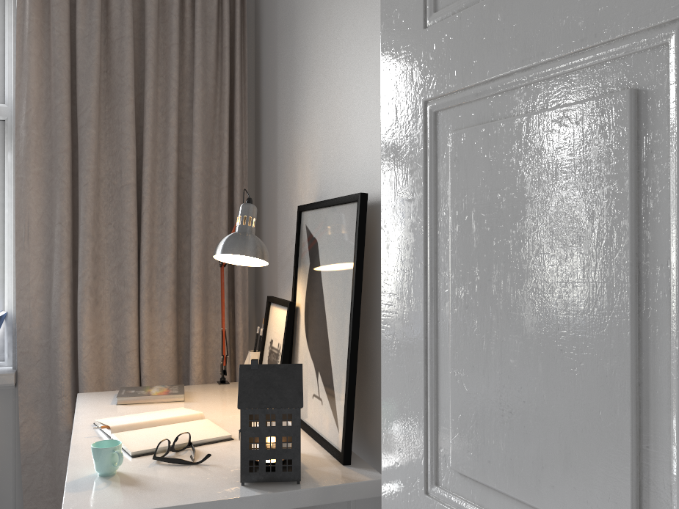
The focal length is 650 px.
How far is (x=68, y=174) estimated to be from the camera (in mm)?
2311

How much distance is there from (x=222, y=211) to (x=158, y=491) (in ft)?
4.47

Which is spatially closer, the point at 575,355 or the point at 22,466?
the point at 575,355

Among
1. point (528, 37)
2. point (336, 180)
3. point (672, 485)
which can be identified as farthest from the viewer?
point (336, 180)

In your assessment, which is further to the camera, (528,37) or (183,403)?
(183,403)

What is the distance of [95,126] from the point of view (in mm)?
2319

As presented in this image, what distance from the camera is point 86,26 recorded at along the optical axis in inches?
91.8

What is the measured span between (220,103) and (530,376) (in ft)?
6.56

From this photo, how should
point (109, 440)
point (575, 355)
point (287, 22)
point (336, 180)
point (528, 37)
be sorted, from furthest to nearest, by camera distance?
point (287, 22) → point (336, 180) → point (109, 440) → point (528, 37) → point (575, 355)

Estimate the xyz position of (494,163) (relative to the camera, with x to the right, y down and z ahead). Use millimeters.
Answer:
(206, -122, 870)

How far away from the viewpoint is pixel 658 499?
0.68 meters

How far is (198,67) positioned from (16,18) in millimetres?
679

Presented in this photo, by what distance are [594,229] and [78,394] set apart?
6.24ft

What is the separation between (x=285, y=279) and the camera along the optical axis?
2.26 metres

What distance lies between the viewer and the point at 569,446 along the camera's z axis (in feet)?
2.51

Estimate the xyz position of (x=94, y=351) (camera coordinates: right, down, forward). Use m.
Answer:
(-0.88, 0.35, 2.32)

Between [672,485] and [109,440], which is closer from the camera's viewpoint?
[672,485]

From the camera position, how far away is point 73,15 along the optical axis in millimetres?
2382

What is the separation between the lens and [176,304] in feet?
8.08

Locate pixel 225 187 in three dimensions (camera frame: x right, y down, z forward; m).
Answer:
(-0.44, -0.26, 2.51)

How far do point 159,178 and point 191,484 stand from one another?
1.40m

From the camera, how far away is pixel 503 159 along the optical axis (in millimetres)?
855

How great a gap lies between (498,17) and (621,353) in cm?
46
